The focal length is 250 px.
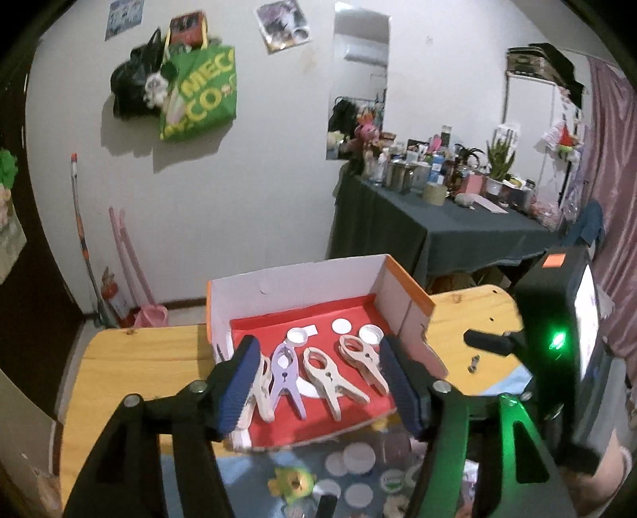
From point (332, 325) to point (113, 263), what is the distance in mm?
1343

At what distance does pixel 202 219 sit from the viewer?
3.578ft

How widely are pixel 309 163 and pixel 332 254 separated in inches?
21.56

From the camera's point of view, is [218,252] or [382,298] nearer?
[382,298]

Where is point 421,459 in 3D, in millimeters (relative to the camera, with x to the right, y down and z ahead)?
(116, 205, 200)

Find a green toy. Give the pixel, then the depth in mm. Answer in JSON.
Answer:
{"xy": [292, 482], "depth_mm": 180}

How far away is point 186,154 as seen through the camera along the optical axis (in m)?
0.88

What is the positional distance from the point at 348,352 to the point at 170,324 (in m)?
1.34

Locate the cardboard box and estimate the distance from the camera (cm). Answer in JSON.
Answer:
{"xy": [298, 283], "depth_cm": 36.5}

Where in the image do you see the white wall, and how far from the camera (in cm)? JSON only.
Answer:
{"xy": [179, 212], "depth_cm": 102.8}

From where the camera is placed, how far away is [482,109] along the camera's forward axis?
103.8 cm

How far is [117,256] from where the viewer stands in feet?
3.31

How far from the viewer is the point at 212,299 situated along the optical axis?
0.947 feet

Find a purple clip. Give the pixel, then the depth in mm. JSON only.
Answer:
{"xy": [284, 375], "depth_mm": 304}

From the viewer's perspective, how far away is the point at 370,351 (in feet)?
1.10

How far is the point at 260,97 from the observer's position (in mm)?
829

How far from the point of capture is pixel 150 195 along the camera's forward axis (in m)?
0.92

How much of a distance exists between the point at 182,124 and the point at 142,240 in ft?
2.14

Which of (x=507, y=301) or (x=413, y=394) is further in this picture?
(x=507, y=301)

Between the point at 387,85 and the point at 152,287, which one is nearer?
the point at 387,85

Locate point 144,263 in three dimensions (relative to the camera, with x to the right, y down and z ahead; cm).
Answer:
(-96.3, -7.5, 110.0)
